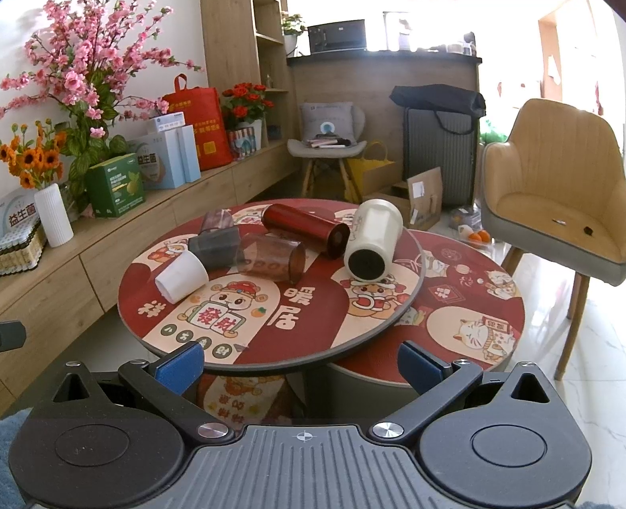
Find the distance between the grey cup at (215, 248) and the spot at pixel (308, 293). Round it.

18 cm

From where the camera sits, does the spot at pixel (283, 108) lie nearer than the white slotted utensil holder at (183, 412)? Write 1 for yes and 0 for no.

I can't answer that: there isn't a white slotted utensil holder in the photo.

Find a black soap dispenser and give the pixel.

There isn't a black soap dispenser in this view.

Where in the image do you see a cream tumbler, and how far from the camera (in cm)?

(372, 242), 42 cm

Locate a dark red flask with one point.

(305, 230)

Find a brown translucent cup. Give the pixel, then the depth in cm.

(271, 262), 44 cm

